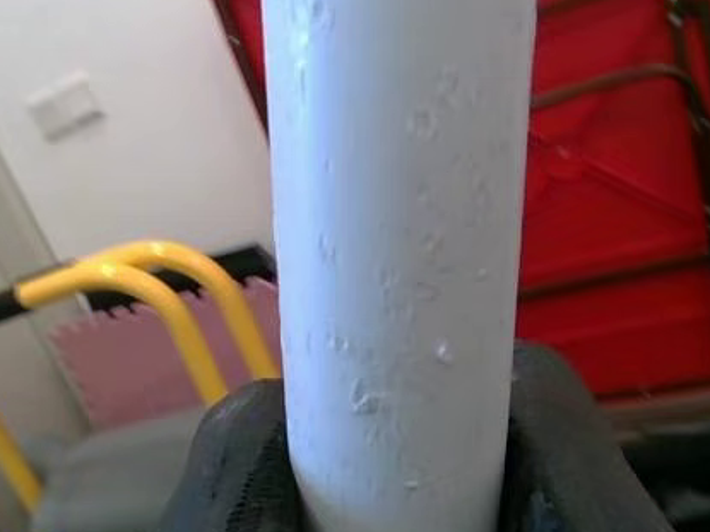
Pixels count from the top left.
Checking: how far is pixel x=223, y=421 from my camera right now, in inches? I'd say 3 inches.
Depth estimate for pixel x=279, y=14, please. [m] About 0.06 meters from the camera.
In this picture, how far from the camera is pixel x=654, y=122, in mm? Approximately 916 millimeters.
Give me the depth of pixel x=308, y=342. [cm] I'd estimate 6 centimeters.
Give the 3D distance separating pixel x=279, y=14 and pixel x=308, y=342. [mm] 29 millimeters or so.
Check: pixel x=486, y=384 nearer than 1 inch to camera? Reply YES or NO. NO.
